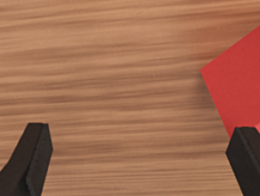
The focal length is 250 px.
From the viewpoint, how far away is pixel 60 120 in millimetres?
238

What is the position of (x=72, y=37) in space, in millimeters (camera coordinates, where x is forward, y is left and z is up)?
(177, 43, 46)

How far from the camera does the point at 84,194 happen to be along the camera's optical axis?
33.1 centimetres

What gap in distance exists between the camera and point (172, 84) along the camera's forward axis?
212 millimetres

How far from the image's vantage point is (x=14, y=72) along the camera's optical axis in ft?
0.65

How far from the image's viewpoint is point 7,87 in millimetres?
209

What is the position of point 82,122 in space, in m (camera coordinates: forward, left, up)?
(0.241, 0.046, -0.021)

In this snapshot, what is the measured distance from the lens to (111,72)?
20.1 cm

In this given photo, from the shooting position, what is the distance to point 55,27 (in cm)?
17.1

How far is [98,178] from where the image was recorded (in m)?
0.31

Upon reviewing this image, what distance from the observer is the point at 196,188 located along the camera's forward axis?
1.062 ft
